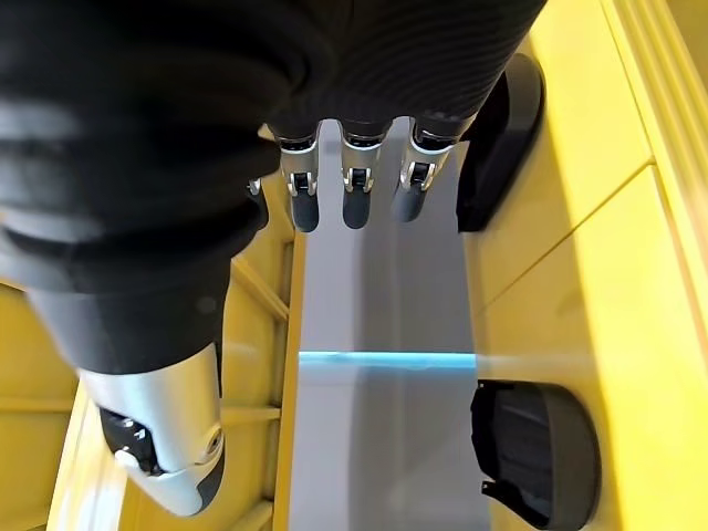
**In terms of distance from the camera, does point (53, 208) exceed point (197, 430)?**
No

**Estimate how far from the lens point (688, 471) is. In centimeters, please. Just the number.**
16.0

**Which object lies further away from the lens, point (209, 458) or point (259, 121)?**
point (209, 458)

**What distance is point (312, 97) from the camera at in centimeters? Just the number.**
8.0

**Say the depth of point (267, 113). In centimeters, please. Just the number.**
6.2

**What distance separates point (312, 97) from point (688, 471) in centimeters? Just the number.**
22.9

